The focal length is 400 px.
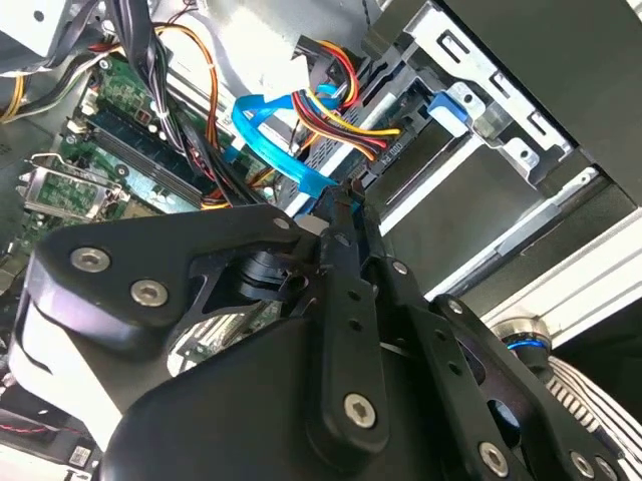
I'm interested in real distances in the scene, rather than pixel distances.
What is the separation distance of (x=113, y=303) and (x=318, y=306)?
4.1 cm

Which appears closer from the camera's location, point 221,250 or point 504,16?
point 221,250

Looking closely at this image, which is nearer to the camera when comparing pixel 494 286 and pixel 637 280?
pixel 494 286

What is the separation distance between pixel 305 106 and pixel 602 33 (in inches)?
4.22

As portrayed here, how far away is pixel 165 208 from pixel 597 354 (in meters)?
0.735

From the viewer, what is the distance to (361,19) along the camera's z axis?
0.279 metres

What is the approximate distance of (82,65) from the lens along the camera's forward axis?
281 millimetres

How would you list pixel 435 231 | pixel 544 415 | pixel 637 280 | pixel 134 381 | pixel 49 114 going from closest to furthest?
pixel 134 381 → pixel 544 415 → pixel 435 231 → pixel 49 114 → pixel 637 280

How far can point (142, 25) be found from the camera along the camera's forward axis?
0.182 m

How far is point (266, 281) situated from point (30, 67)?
0.197 m

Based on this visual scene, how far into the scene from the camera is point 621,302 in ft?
1.384

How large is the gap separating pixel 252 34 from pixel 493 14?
0.205 metres

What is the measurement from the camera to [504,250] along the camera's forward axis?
0.182 m

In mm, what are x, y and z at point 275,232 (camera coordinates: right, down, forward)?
(-12, -2, 108)

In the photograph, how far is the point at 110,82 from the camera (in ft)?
0.963

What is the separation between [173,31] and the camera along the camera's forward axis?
28.2 cm

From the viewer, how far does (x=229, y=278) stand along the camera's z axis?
0.349 feet

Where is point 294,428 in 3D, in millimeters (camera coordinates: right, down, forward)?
(-4, 30, 63)

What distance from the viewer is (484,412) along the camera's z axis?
0.075 meters

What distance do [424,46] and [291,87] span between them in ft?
0.191

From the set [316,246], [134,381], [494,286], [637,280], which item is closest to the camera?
[134,381]

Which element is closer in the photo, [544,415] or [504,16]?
[544,415]

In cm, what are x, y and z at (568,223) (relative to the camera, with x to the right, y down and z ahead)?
(10.5, -0.6, 16.7)
